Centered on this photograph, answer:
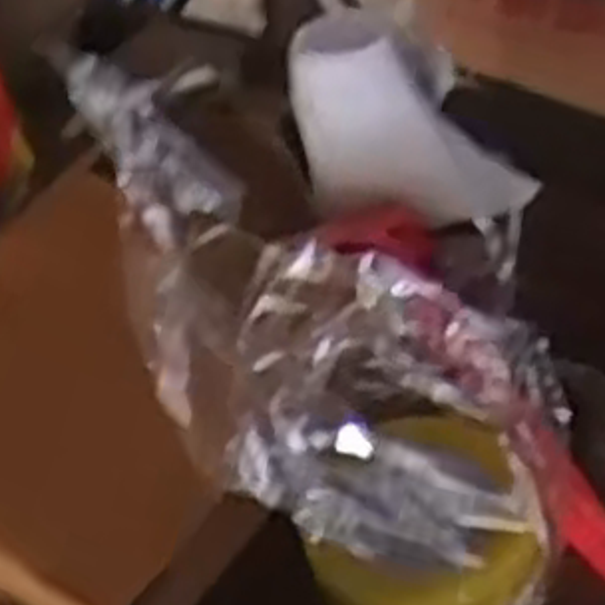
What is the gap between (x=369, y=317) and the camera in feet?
2.54

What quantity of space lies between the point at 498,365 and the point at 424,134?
251mm

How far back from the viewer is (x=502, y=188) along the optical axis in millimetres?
1021

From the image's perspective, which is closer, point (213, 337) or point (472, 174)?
point (213, 337)

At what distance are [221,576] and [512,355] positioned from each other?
198 mm

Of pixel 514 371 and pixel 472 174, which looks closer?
pixel 514 371

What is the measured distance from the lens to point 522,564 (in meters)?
0.74

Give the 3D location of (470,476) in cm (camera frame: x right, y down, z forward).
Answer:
(8.7, 9.0, 74.1)

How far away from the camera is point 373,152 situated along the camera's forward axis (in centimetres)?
99.5

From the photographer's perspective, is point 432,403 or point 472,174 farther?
point 472,174

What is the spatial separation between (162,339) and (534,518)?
8.88 inches

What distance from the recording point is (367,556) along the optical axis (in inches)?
29.00

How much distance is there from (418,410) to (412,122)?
26.1cm

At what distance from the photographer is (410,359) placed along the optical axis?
78.1 cm

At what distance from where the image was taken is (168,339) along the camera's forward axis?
78.8cm

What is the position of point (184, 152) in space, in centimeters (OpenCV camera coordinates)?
(-7.7, -9.8, 90.2)

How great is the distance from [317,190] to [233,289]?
0.16m

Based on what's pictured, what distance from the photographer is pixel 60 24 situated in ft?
3.90

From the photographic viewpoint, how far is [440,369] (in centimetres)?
78.2

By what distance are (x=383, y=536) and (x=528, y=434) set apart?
3.86 inches

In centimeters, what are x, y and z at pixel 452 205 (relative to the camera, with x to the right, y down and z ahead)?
(11.0, -7.1, 102.5)
